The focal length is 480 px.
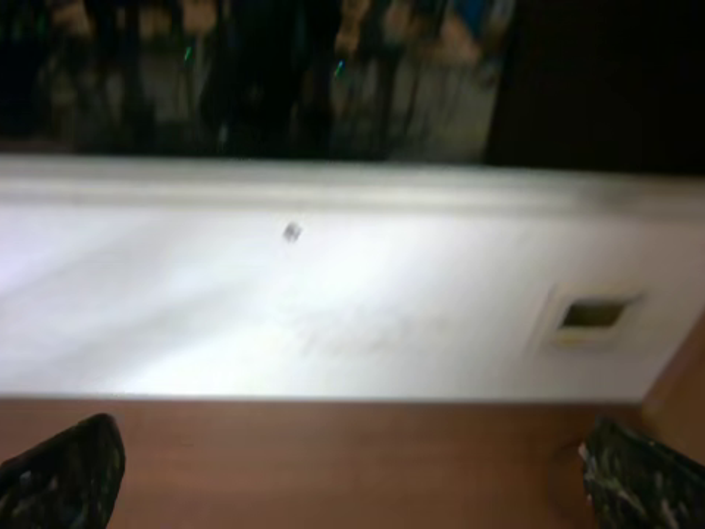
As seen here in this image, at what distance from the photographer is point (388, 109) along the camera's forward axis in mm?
527

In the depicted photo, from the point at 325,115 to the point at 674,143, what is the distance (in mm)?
410

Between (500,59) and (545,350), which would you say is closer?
(500,59)

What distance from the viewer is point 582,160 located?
0.57 meters

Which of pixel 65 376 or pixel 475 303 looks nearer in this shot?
pixel 475 303

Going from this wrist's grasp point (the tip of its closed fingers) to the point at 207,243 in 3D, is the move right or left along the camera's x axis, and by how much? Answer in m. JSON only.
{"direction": "left", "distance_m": 0.171}

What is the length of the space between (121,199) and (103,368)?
309mm

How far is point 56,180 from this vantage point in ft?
1.72

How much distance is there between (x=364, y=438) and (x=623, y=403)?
0.45 metres

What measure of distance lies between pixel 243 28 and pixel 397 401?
577 mm

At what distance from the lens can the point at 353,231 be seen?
558 millimetres

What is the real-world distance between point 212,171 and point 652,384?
0.75 metres

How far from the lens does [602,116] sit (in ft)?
1.74

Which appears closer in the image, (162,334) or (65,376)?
(162,334)

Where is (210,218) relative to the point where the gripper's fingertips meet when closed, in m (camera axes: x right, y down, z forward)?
(-0.161, -0.087, 0.447)

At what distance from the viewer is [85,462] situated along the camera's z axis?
0.268 feet

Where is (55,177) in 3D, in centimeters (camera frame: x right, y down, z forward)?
(-33.0, -9.7, 52.7)

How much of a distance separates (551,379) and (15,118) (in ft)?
2.65

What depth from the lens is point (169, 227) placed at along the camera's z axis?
0.55 metres

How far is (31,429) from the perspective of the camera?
697 mm

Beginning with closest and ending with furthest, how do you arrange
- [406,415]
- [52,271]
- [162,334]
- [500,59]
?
[500,59] → [52,271] → [162,334] → [406,415]

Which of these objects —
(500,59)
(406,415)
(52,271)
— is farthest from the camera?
(406,415)

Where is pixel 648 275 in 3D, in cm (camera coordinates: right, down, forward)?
(38.6, 1.4, 61.5)

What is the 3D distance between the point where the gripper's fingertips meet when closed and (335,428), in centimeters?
67.2

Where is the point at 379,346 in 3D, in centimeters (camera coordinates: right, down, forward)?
(3.9, 11.7, 68.8)

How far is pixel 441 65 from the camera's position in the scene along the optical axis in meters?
0.50

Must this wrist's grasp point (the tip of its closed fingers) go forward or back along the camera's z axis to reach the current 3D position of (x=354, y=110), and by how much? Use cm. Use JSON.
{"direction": "forward", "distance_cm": 43.3}
